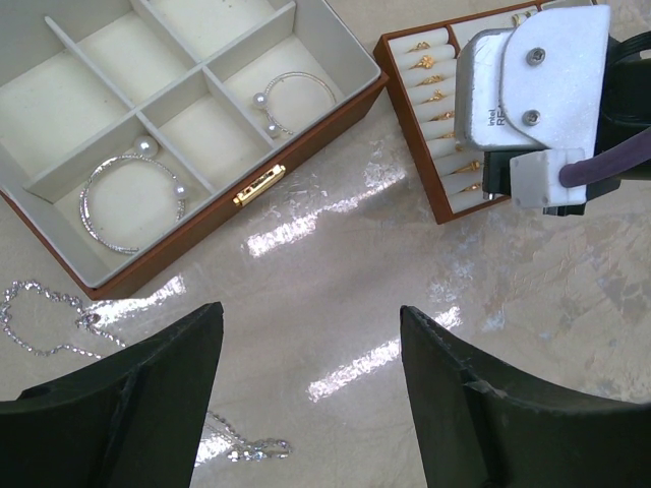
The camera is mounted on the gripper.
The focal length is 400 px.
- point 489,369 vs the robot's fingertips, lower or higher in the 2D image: lower
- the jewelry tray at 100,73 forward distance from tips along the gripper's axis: 17 cm
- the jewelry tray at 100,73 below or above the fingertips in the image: above
